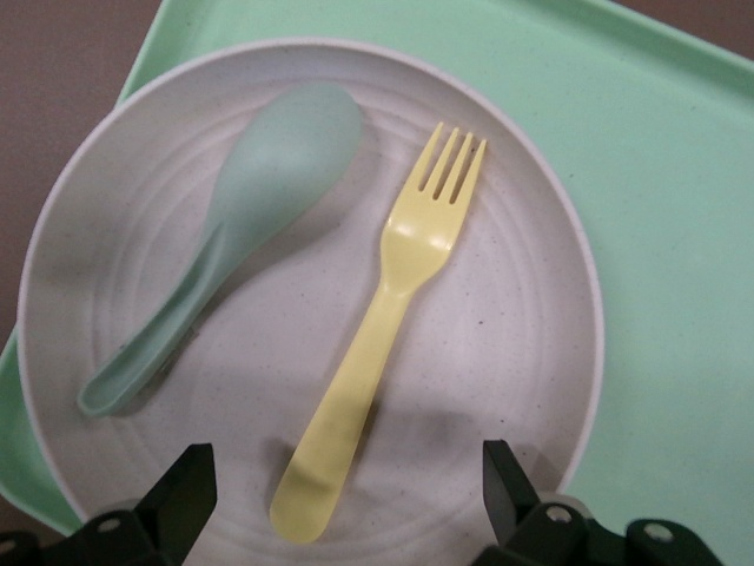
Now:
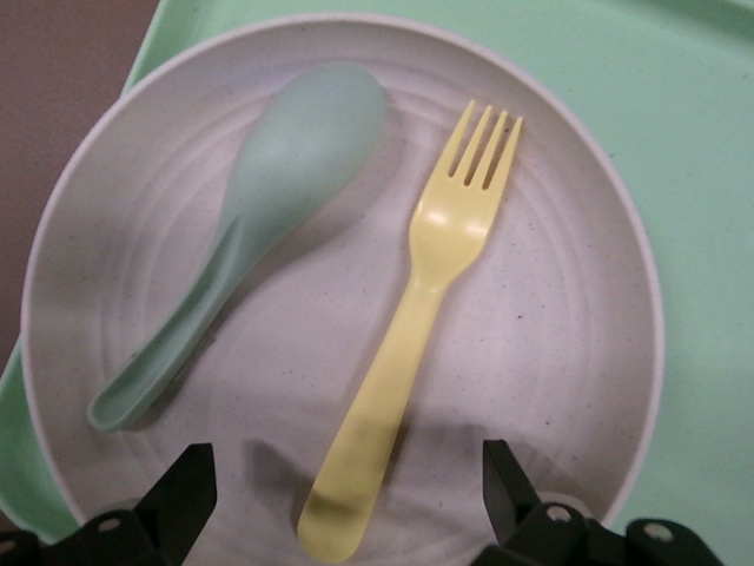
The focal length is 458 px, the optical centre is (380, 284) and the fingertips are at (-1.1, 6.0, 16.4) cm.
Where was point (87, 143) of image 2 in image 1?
[84, 148]
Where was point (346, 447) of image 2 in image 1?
[316, 438]
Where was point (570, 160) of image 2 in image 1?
[529, 180]
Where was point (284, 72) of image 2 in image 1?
[269, 88]
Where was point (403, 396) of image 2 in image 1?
[370, 393]
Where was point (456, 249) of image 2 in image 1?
[423, 258]
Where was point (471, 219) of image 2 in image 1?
[438, 231]
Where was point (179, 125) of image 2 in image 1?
[170, 134]
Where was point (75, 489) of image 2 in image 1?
[65, 471]
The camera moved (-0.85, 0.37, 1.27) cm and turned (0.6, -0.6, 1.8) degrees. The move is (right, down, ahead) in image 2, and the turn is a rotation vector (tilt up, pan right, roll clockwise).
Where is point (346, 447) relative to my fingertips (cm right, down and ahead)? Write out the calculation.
In image 1: (316, 438)
Lens distortion: small
Corrected for the turn = (316, 438) rotated by (-0.6, 0.6, -1.8) degrees = (326, 445)
Parallax in x = 326 - 346 = -20 px
Pixels from centre = 326 - 380 = -54 px
Depth = (focal length * move right - pixels from centre * move ahead) / parallax = (458 * (-0.85) - (-54) * 1.27) / (-20) = (-389.3 - (-68.58)) / (-20) = -320.72 / (-20) = 16.0 cm
Right of the camera = (x - centre x) * depth / focal length = (346 - 380) * 16.0 / 458 = -1.2 cm
Down from the camera = (y - centre y) * depth / focal length = (447 - 284) * 16.0 / 458 = 5.7 cm
Offset = (right, down, depth) - fingertips = (-1.2, 5.7, 16.0) - (-1.1, 6.0, 16.4) = (-0.1, -0.3, -0.4) cm
Between the fingers? yes
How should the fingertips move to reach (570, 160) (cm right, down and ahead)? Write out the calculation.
In image 1: (529, 180)
Lens distortion: small
Corrected for the turn = (529, 180) rotated by (-0.6, 0.6, -1.8) degrees = (531, 180)
Parallax in x = 531 - 570 = -39 px
Pixels from centre = 531 - 380 = 151 px
Depth = (focal length * move right - pixels from centre * move ahead) / parallax = (458 * (-0.85) - 151 * 1.27) / (-39) = (-389.3 - 191.77) / (-39) = -581.07 / (-39) = 14.9 cm
Right of the camera = (x - centre x) * depth / focal length = (570 - 380) * 14.9 / 458 = 6.2 cm
Down from the camera = (y - centre y) * depth / focal length = (160 - 284) * 14.9 / 458 = -4.0 cm
Offset = (right, down, depth) - fingertips = (6.2, -4.0, 14.9) - (-1.1, 6.0, 16.4) = (7.3, -10.0, -1.5) cm
Between the fingers? no
